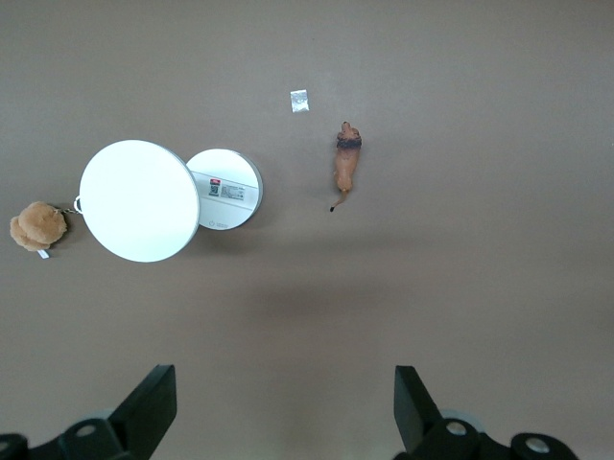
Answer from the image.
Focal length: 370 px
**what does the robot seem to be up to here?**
maybe getting ready to pick something up

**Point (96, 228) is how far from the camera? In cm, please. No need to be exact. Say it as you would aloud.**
thirty-six centimetres

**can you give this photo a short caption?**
robot gripper above a few small items

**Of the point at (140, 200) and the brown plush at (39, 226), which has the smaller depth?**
the point at (140, 200)

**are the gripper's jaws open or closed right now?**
open

